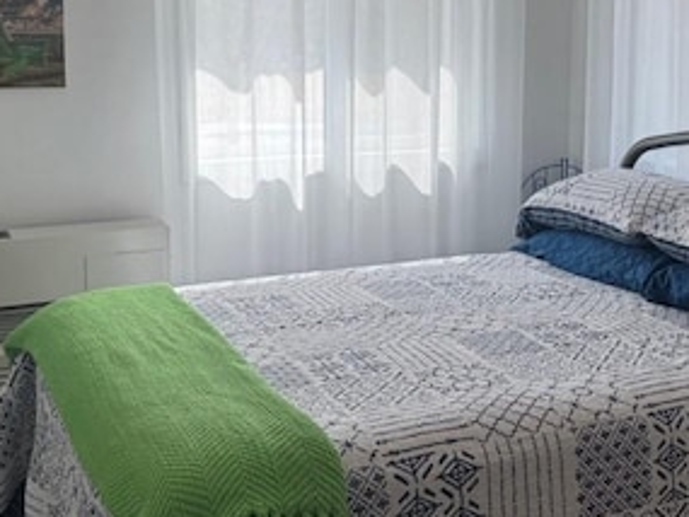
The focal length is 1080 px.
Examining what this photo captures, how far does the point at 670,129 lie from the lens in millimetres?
3851

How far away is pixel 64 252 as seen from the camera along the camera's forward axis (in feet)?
12.1

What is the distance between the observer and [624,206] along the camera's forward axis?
3.29 metres

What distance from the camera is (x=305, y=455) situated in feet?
6.81

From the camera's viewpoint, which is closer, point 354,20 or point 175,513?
point 175,513

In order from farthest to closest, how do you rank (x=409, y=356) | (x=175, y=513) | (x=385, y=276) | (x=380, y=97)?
(x=380, y=97) > (x=385, y=276) > (x=409, y=356) > (x=175, y=513)

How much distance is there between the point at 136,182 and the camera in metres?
3.99

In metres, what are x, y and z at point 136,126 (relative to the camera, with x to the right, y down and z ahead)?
(-0.74, -0.48, 3.95)

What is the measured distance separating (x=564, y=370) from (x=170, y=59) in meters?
1.99

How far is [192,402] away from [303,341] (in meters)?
0.56

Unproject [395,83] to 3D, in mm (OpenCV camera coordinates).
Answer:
(198, -686, 4194)

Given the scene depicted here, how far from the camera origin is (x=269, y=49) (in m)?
3.96

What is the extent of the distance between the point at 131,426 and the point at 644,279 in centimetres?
159

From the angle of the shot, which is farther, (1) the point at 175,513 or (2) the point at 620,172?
(2) the point at 620,172

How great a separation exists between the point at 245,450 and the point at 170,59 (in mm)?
2104

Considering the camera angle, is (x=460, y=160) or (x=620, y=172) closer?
(x=620, y=172)

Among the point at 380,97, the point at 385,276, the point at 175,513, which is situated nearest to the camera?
the point at 175,513

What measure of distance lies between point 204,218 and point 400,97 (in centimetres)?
88

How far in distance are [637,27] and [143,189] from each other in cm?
194

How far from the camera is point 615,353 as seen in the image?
2.62m

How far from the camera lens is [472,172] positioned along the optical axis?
442 cm

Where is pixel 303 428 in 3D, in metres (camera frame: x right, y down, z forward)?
(-0.07, 0.32, 2.14)

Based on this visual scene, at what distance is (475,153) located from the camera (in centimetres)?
440
